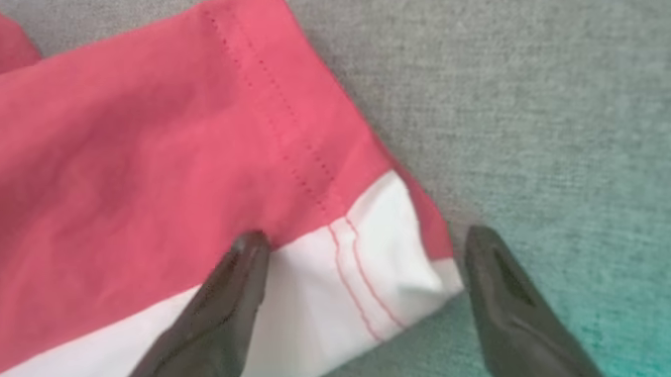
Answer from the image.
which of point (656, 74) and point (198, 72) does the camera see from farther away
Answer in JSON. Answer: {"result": "point (198, 72)"}
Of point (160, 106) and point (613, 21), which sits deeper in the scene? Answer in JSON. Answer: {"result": "point (160, 106)"}
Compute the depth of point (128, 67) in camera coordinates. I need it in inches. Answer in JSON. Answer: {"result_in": 4.6}
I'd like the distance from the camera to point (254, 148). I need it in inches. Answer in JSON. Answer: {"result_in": 4.3}
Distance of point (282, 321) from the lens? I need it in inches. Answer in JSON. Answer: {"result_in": 4.1}
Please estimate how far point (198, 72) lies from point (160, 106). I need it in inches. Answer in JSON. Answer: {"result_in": 0.5}
